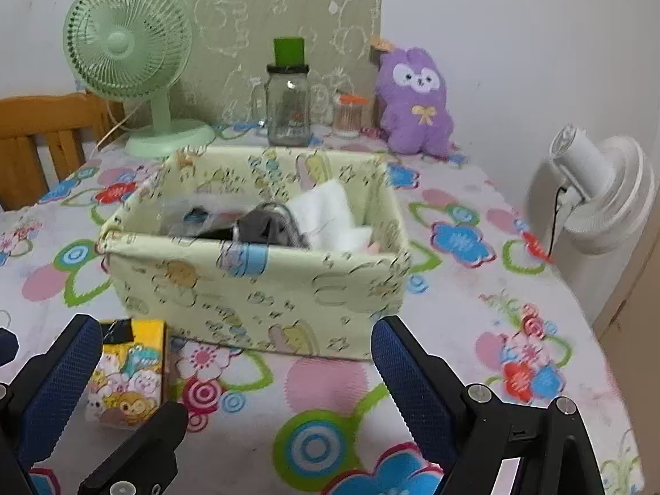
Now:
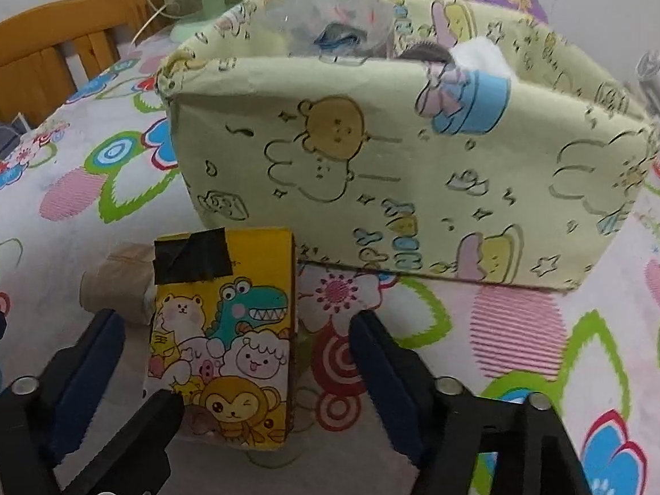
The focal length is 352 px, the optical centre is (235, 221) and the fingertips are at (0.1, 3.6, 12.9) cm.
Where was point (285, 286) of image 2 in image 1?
[159, 347]
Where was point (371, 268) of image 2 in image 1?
[223, 344]
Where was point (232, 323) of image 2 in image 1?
[133, 365]
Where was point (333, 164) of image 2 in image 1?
[185, 289]
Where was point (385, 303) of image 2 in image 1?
[231, 365]
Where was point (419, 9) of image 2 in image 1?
[287, 162]
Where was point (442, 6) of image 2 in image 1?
[304, 159]
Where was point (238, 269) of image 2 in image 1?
[137, 338]
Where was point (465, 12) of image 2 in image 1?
[322, 161]
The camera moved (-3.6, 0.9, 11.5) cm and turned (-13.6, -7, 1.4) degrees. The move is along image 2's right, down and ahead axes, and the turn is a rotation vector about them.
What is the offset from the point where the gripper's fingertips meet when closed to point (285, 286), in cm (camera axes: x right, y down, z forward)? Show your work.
Match in image 1: (159, 347)
Lens distortion: too large to triangulate
Depth ≈ 11.0 cm
Right of the camera = (x - centre x) · depth / focal length = (285 - 235) · 11.0 / 352 = 1.6 cm
Down from the camera = (y - centre y) · depth / focal length = (286 - 221) · 11.0 / 352 = 2.0 cm
Offset = (right, down, depth) - fingertips = (1.6, 2.0, 11.0) - (0.1, 3.6, 12.9) = (1.5, -1.6, -1.9) cm
Would the fingertips close on that exact spot? no
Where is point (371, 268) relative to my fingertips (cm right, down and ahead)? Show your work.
Match in image 1: (223, 344)
Lens distortion: too large to triangulate
Depth ≈ 14.5 cm
Right of the camera ≈ 5.9 cm
Down from the camera ≈ 2.0 cm
Offset = (right, down, depth) - fingertips = (5.9, 2.0, 14.5) - (0.1, 3.6, 12.9) = (5.8, -1.6, 1.6) cm
Would the fingertips close on that exact spot? no
